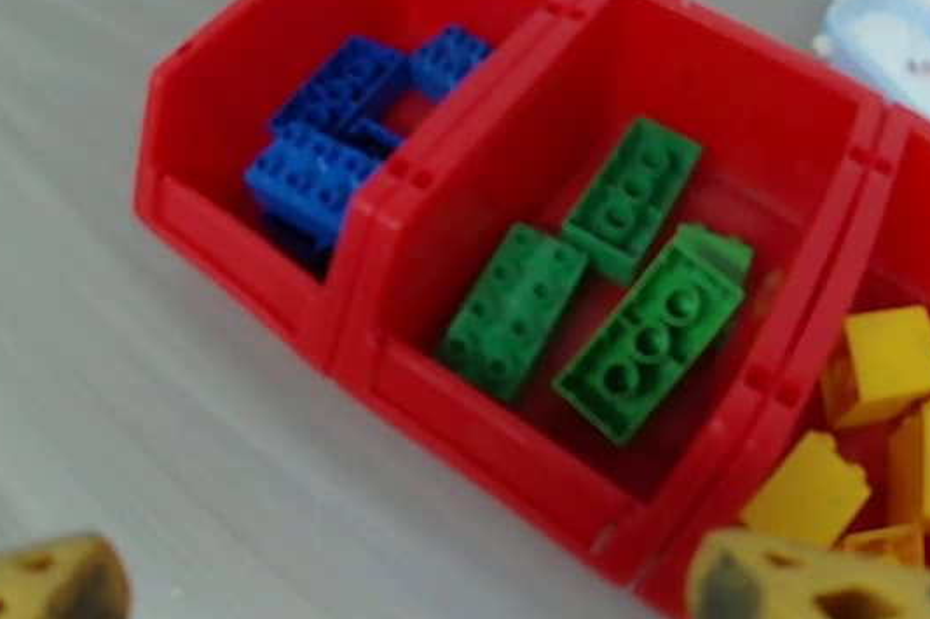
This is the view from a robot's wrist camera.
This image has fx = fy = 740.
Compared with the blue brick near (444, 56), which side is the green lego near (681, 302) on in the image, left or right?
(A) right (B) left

A

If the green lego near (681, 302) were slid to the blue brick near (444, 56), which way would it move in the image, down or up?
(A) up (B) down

A

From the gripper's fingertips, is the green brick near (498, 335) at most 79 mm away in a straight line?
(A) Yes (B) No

B

